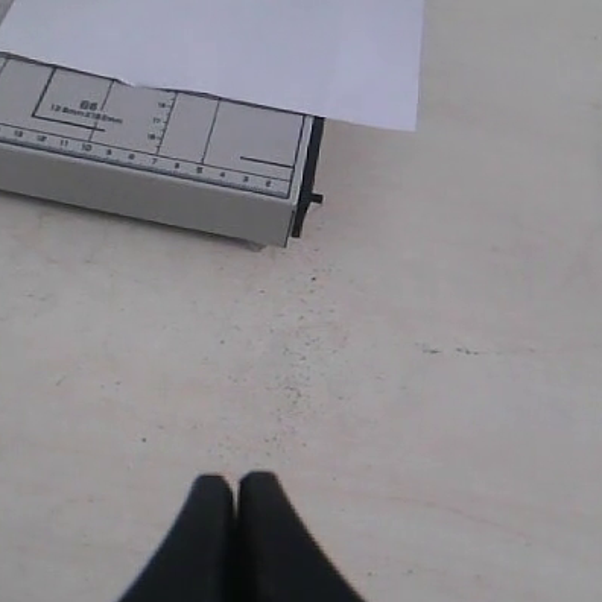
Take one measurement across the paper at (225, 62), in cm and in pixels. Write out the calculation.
True size ≈ 18.4 cm
Opposite edges: (41, 62), (418, 62)
Size in pixels = 418 - 41 = 377 px
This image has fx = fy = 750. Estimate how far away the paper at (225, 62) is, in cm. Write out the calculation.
Depth = focal length · true size / size in pixels = 750 · 18.4 / 377 = 36.6 cm
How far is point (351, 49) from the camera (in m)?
0.37
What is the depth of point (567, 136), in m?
0.41
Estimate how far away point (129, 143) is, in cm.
33.0
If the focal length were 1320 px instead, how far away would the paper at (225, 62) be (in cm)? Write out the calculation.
Depth = focal length · true size / size in pixels = 1320 · 18.4 / 377 = 64.4 cm
